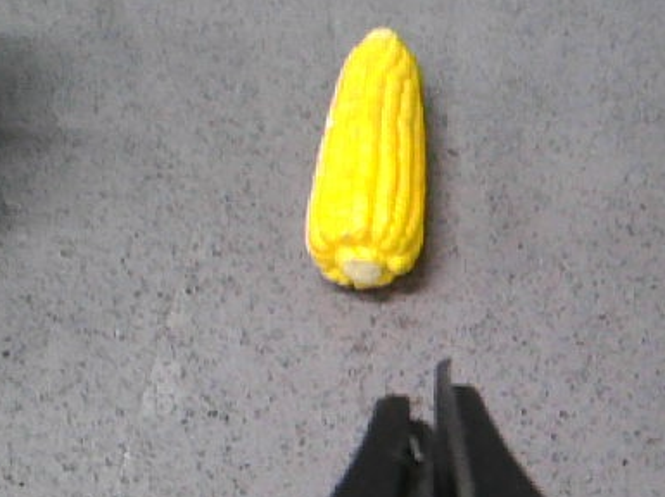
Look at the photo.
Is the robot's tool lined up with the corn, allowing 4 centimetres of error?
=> no
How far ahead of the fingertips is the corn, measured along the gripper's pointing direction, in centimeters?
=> roughly 23.0 centimetres
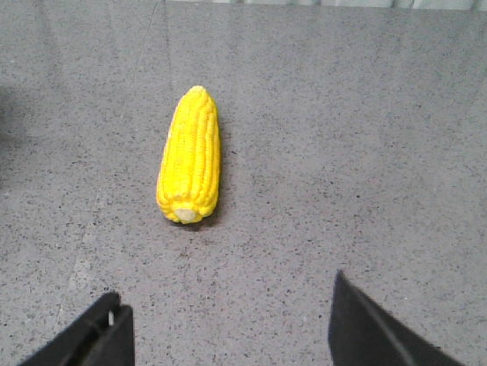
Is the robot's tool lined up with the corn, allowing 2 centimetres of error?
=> no
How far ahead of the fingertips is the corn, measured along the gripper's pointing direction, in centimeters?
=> roughly 23.9 centimetres
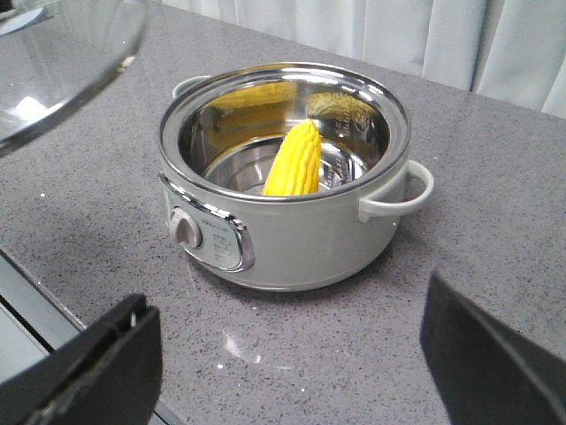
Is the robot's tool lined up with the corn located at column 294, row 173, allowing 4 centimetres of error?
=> no
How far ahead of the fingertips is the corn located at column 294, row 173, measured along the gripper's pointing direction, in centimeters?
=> roughly 30.6 centimetres
